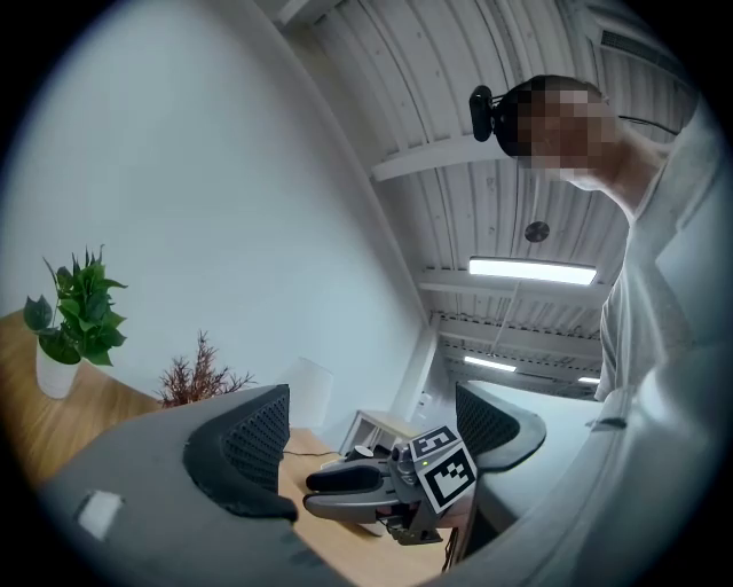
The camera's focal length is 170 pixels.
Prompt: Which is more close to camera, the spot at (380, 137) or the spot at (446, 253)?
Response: the spot at (380, 137)

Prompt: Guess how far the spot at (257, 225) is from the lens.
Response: about 2.9 feet

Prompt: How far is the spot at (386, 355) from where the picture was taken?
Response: about 7.4 feet

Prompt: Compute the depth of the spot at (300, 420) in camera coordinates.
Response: about 1.4 feet

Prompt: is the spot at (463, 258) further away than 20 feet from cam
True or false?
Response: false

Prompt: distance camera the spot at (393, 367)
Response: about 8.1 feet

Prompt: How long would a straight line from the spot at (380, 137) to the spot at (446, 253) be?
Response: about 5.4 feet

